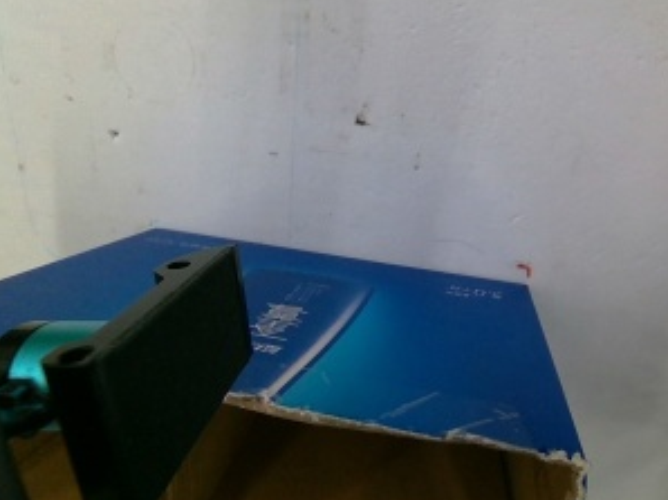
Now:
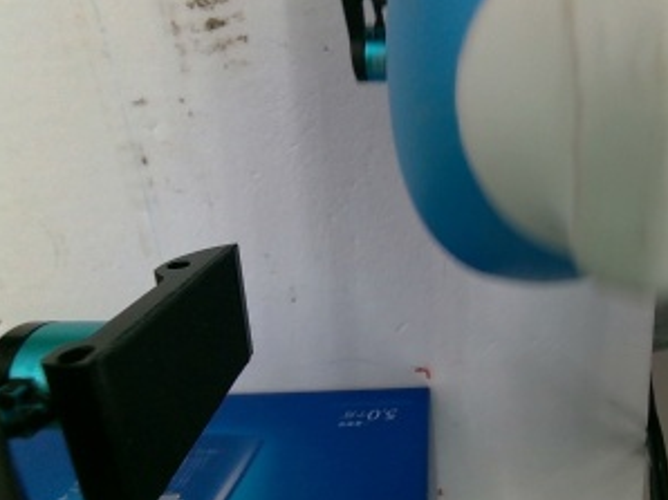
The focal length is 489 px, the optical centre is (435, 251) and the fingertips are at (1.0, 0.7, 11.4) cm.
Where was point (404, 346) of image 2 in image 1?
[513, 238]
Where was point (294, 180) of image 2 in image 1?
[451, 42]
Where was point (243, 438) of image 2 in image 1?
[353, 283]
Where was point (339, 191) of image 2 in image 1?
[492, 63]
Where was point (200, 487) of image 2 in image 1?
[322, 309]
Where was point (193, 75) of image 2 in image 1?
out of view
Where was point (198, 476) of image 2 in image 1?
[316, 300]
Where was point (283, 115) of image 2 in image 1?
out of view
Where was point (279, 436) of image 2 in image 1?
[389, 290]
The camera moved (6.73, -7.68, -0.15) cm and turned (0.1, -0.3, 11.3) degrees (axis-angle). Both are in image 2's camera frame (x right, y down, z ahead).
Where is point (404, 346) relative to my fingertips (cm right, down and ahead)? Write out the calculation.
Match in image 1: (513, 238)
Lens distortion: small
With the camera's turn undone = (513, 238) rotated by (-0.1, 0.3, -11.3) degrees = (512, 224)
Disparity in y = 224 - 346 = -122 px
Pixels from centre = 224 - 251 = -27 px
Depth = (focal length · move down - pixels from centre · move ahead) / disparity = (489 · (-7.68) - (-27) · (-0.15)) / (-122) = (-3755.52 - 4.05) / (-122) = -3759.57 / (-122) = 30.8 cm
Right of the camera = (x - centre x) · depth / focal length = (404 - 435) · 30.8 / 489 = -2.0 cm
Down from the camera = (y - centre y) · depth / focal length = (346 - 251) · 30.8 / 489 = 6.0 cm
Offset = (right, down, depth) - fingertips = (-2.0, 6.0, 30.8) - (1.0, 0.7, 11.4) = (-3.0, 5.3, 19.4) cm
Would closing now pinch that exact spot? no
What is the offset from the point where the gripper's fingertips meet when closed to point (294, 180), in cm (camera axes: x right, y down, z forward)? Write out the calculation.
Match in image 1: (451, 42)
Lens distortion: small
With the camera's turn undone = (451, 42) rotated by (-0.1, 0.3, -11.3) degrees = (412, 44)
Disparity in y = 44 - 180 = -136 px
Pixels from centre = 44 - 251 = -207 px
Depth = (focal length · move down - pixels from centre · move ahead) / disparity = (489 · (-7.68) - (-207) · (-0.15)) / (-136) = (-3755.52 - 31.05) / (-136) = -3786.57 / (-136) = 27.8 cm
Right of the camera = (x - centre x) · depth / focal length = (294 - 435) · 27.8 / 489 = -8.0 cm
Down from the camera = (y - centre y) · depth / focal length = (180 - 251) · 27.8 / 489 = -4.0 cm
Offset = (right, down, depth) - fingertips = (-8.0, -4.0, 27.8) - (1.0, 0.7, 11.4) = (-9.0, -4.7, 16.4) cm
Would closing now pinch that exact spot? no
